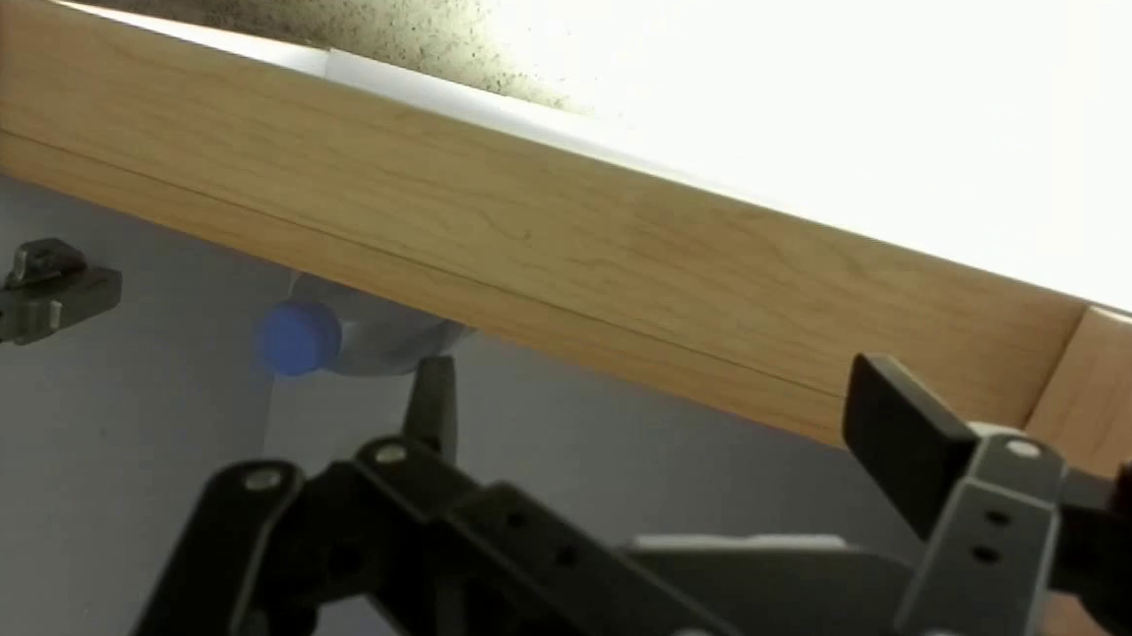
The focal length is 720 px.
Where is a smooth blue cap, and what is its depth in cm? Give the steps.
Position in the image: (300, 339)
Edge pixels: (260, 339), (342, 339)
Span in pixels = 342 - 260 = 82 px
Physical span ≈ 3.3 cm
Distance from the camera = focal length · physical span / span in pixels = 720 · 3.3 / 82 = 29.0 cm
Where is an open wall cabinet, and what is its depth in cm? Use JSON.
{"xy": [114, 429], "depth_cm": 42.1}
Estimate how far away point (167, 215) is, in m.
0.27
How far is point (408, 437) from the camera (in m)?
0.12
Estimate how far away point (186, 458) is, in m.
0.51
